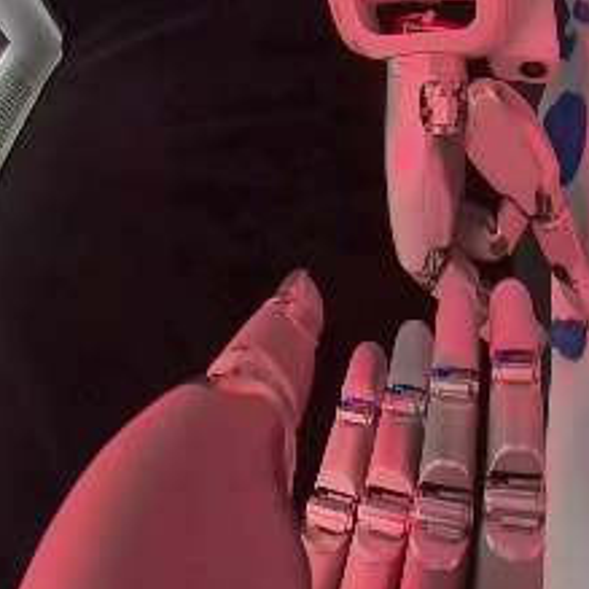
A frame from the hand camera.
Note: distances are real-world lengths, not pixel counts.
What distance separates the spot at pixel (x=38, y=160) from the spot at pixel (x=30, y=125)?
Just about 297mm.
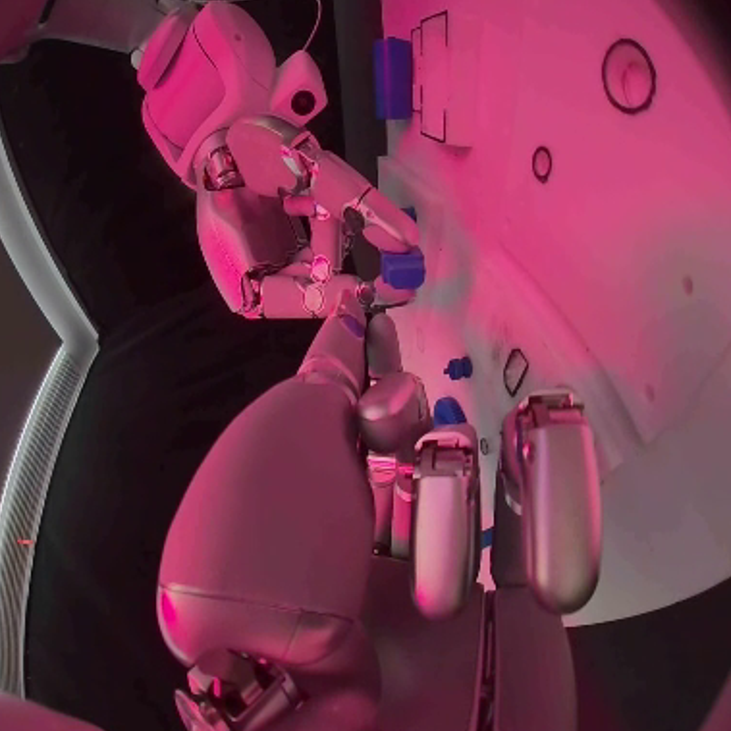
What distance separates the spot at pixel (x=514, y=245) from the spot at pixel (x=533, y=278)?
Just about 18mm.
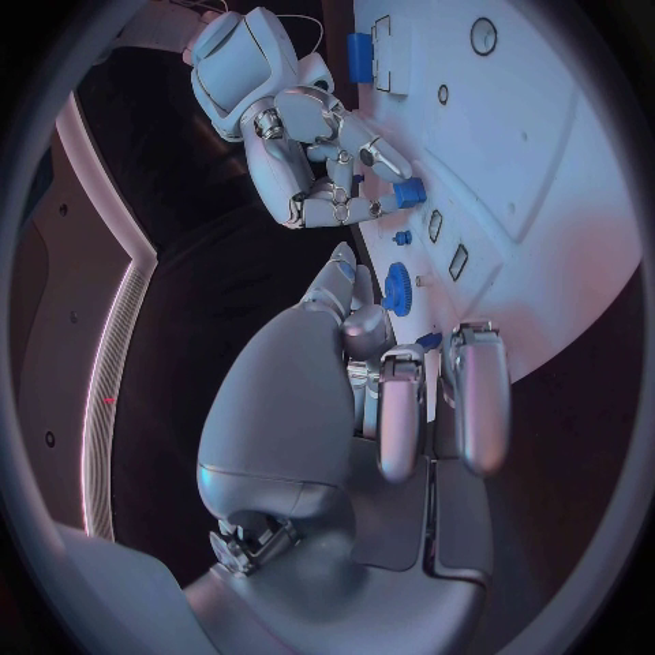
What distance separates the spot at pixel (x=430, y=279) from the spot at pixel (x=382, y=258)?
Just about 142mm.
